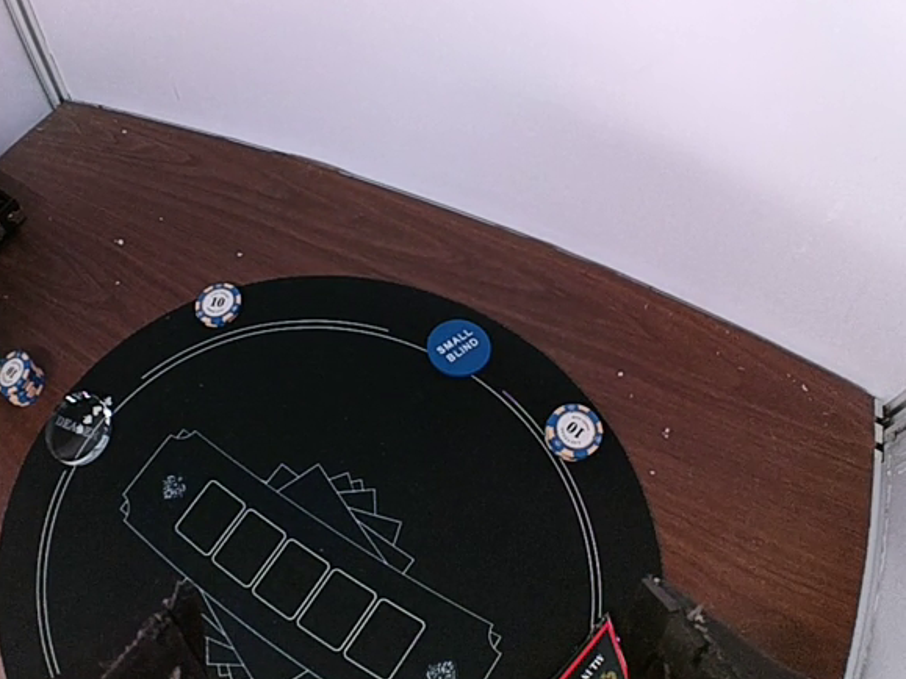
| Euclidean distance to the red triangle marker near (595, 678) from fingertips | 25 cm |
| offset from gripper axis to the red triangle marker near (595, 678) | 11 cm to the right; 21 cm down |
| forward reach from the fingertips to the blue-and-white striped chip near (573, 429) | 24 cm |
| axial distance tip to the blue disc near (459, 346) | 30 cm |
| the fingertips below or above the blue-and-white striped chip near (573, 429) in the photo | below |
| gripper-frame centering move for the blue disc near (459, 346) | 3 cm to the right; 8 cm down |
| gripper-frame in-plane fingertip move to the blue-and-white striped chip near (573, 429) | 11 cm to the right; 11 cm down |
